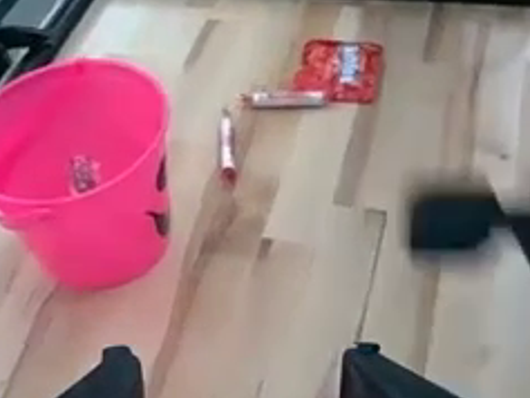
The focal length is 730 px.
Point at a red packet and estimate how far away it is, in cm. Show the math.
Pixel: (343, 65)
Edge pixels: (301, 69), (381, 74)
Size in pixels = sqrt((381 - 301)^2 + (74 - 69)^2) = 80 px
Real size ≈ 7.2 cm
Distance = focal length * real size / size in pixels = 730 * 7.2 / 80 = 65.7 cm
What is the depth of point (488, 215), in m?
0.309
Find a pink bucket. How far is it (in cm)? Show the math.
Pixel: (65, 137)
Edge pixels: (64, 61), (64, 285)
Size in pixels = 285 - 61 = 224 px
Real size ≈ 16.6 cm
Distance = focal length * real size / size in pixels = 730 * 16.6 / 224 = 54.1 cm
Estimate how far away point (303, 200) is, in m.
0.571
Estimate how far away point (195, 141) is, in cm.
63.3
